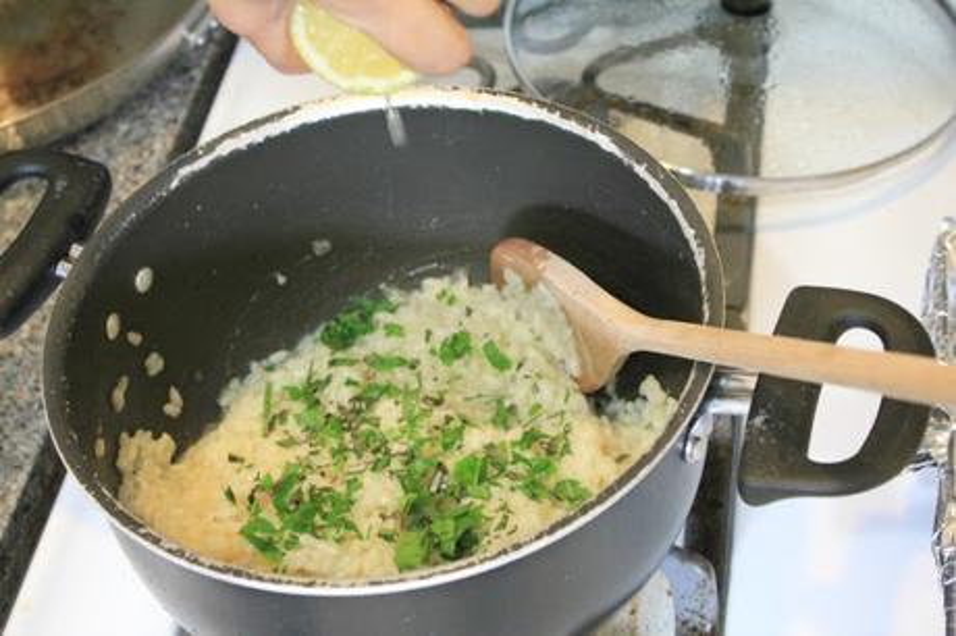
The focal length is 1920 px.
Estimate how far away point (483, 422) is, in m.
0.78
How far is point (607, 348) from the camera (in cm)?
71.3
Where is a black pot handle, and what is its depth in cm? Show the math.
Pixel: (799, 406)
Endpoints: (784, 497), (878, 298)
Apparent size = √((878 - 784)² + (497 - 298)²) = 220 px
True size ≈ 7.4 cm
Depth = focal length · true size / apparent size = 1920 · 7.4 / 220 = 64.6 cm
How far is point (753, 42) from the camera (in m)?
0.91
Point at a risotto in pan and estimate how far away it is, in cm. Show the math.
Pixel: (395, 439)
Endpoints: (125, 501), (653, 381)
Apparent size = √((653 - 125)² + (501 - 381)²) = 541 px
True size ≈ 21.6 cm
Depth = focal length · true size / apparent size = 1920 · 21.6 / 541 = 76.7 cm
